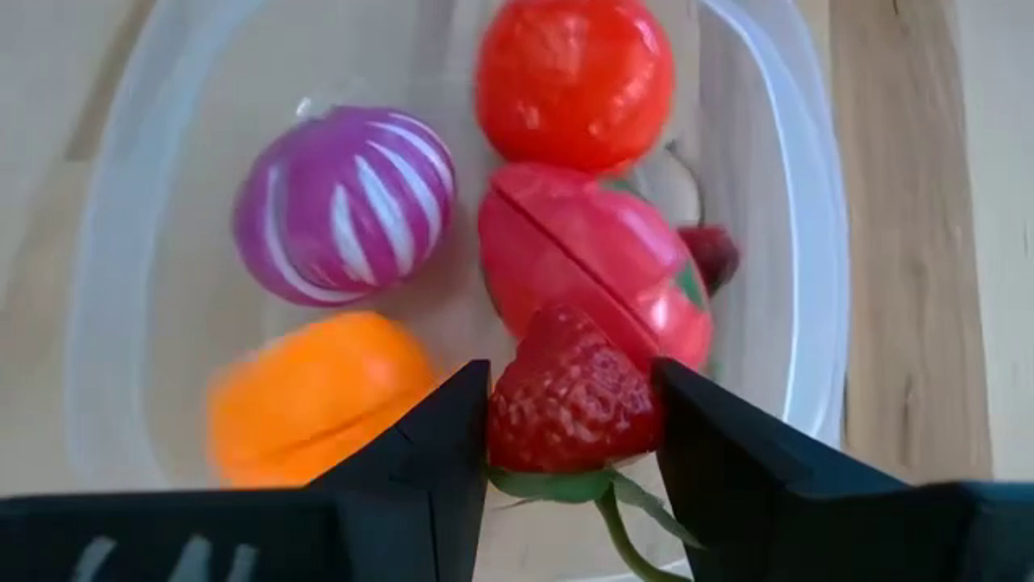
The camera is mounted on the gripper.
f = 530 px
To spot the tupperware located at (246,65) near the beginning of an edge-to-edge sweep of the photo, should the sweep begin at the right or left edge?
left
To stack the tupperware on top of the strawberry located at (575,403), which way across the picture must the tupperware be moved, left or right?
right
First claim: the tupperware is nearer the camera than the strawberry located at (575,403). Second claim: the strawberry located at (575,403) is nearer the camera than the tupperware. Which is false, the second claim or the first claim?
the first claim
